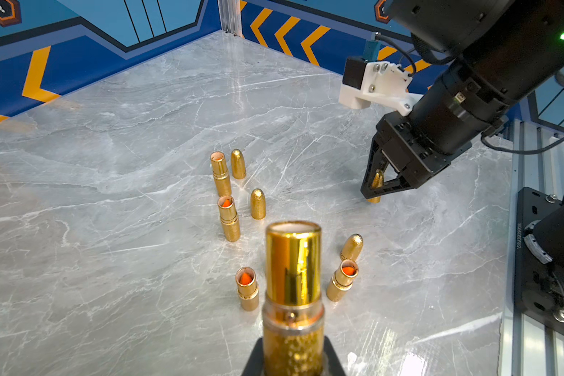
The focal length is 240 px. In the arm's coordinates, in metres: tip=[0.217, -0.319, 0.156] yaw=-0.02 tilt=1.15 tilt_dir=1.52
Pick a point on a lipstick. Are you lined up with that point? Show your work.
Lipstick: pixel (292, 283)
Spot straight below the gripper: (294, 348)
Error right in the image: about -0.004 m
Error up in the image: about 0.007 m
Image right, in the arm's axes = (cos(yaw), sin(yaw)) = (cos(-0.02), sin(-0.02)) = (1.000, -0.020)
Image up, in the arm's axes = (-sin(yaw), cos(yaw)) = (0.020, 1.000)
Move = error right * image right + error up * image up = -0.004 * (1.000, -0.020) + 0.007 * (0.020, 1.000) = (-0.004, 0.007) m
Goal = tip + move = (0.217, -0.319) + (-0.004, 0.007) = (0.213, -0.312) m
Distance to move = sqrt((-0.004)^2 + 0.007^2) = 0.008 m
Lined up (within 0.02 m)? 0.008 < 0.02, so yes
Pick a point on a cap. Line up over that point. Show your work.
Cap: pixel (377, 180)
Spot straight below the gripper: (294, 348)
Error right in the image: about 0.109 m
Error up in the image: about 0.190 m
Image right, in the arm's axes = (cos(yaw), sin(yaw)) = (cos(-0.02), sin(-0.02)) = (1.000, -0.020)
Image up, in the arm's axes = (-sin(yaw), cos(yaw)) = (0.020, 1.000)
Move = error right * image right + error up * image up = 0.109 * (1.000, -0.020) + 0.190 * (0.020, 1.000) = (0.113, 0.188) m
Goal = tip + move = (0.217, -0.319) + (0.113, 0.188) = (0.330, -0.131) m
Distance to move = sqrt(0.113^2 + 0.188^2) = 0.219 m
Already lined up (within 0.02 m)? 0.219 >= 0.02, so no
